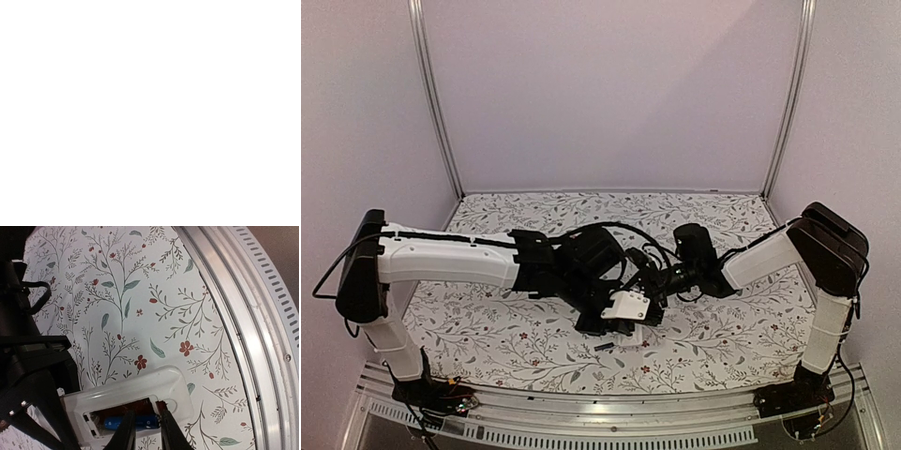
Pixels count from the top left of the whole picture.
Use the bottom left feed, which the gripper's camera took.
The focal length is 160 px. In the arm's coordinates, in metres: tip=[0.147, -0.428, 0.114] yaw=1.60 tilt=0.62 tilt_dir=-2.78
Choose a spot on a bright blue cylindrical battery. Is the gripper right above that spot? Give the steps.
Bright blue cylindrical battery: pixel (112, 423)
Where the gripper would land: (150, 414)
Gap right in the picture ≈ -0.027 m
Gap up in the picture ≈ -0.010 m
Picture right, in the arm's axes = (cos(yaw), sin(yaw)) = (cos(1.60), sin(1.60)) = (-0.029, 1.000)
Picture up, in the arm's axes = (-sin(yaw), cos(yaw)) = (-1.000, -0.029)
Move = gap right × picture right + gap up × picture up = -0.027 × (-0.029, 1.000) + (-0.010) × (-1.000, -0.029) = (0.011, -0.027) m
Target = tip + move = (0.147, -0.428) + (0.011, -0.027) = (0.158, -0.455) m
Length of the move = √(0.011² + (-0.027)²) = 0.029 m
Lined up (within 0.02 m)? 0.029 ≥ 0.02, so no
